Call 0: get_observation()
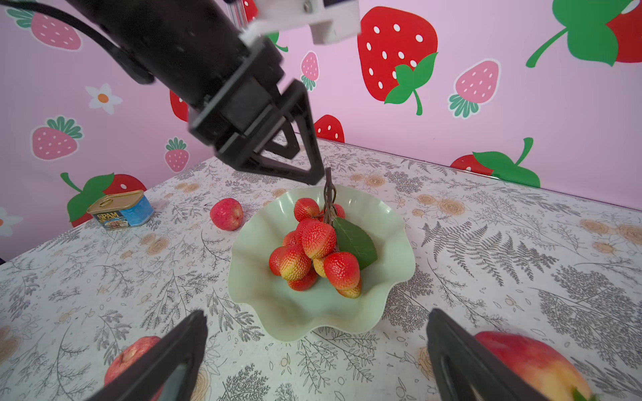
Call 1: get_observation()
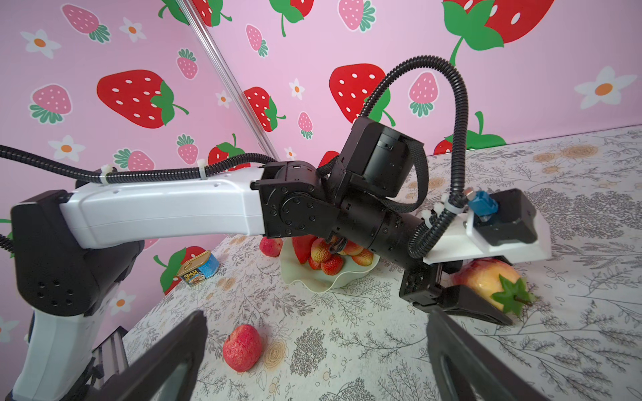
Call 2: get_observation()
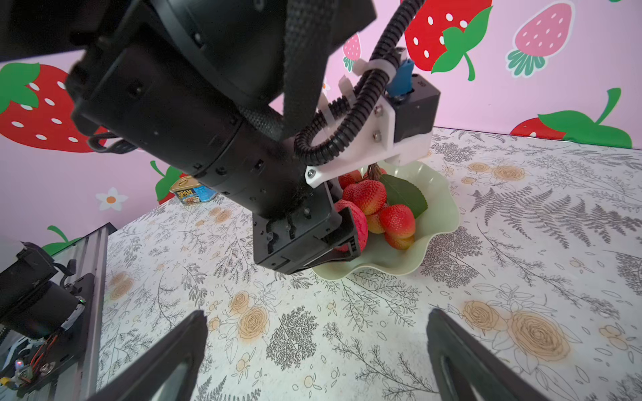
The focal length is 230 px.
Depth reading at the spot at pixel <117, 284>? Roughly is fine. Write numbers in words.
Four hundred fourteen millimetres.
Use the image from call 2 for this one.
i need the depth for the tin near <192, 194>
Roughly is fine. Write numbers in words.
Five hundred fifty-two millimetres.
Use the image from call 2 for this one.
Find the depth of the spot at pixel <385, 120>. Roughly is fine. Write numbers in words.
One hundred seventeen millimetres.
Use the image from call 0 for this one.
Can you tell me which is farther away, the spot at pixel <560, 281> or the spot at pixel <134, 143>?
The spot at pixel <134, 143>.
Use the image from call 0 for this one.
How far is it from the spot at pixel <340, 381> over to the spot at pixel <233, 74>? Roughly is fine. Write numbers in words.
Two hundred sixty-six millimetres.
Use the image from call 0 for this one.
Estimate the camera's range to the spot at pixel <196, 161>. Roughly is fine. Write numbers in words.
Seven hundred thirty-one millimetres.
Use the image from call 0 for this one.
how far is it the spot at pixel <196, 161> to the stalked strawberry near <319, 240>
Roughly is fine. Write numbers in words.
Six hundred forty-four millimetres.
